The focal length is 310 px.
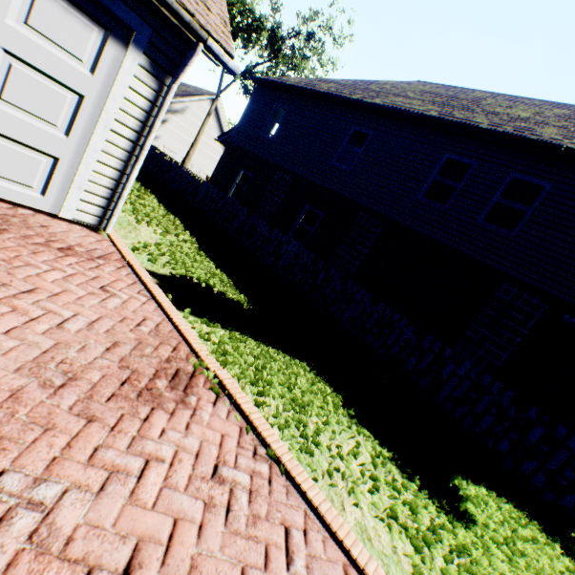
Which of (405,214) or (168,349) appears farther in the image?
(405,214)

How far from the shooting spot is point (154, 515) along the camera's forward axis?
1922mm

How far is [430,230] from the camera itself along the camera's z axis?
971 cm

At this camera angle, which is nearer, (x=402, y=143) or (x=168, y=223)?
(x=168, y=223)

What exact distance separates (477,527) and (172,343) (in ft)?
13.2

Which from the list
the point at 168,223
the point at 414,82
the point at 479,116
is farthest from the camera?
the point at 414,82

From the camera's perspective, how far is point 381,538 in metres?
2.84

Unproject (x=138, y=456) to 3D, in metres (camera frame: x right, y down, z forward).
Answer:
(-1.06, 1.20, 2.19)

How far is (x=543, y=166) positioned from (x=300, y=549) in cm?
1052

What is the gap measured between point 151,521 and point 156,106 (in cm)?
527

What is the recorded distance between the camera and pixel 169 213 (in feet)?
27.1

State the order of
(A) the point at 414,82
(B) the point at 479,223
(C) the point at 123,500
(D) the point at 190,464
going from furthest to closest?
1. (A) the point at 414,82
2. (B) the point at 479,223
3. (D) the point at 190,464
4. (C) the point at 123,500

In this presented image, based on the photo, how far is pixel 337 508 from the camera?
2.85 m

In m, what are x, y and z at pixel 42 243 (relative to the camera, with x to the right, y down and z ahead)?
(-3.15, -0.57, 3.95)

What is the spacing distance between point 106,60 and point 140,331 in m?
3.73

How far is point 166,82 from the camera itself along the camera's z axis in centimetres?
466

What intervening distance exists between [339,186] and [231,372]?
33.2 ft

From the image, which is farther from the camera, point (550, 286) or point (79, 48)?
point (550, 286)

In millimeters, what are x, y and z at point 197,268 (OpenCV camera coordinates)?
(-1732, -359, 5874)

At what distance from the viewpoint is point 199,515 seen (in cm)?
207

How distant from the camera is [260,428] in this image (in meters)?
3.03

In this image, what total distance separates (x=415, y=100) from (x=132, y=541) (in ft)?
48.5

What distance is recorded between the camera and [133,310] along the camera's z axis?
12.3 ft
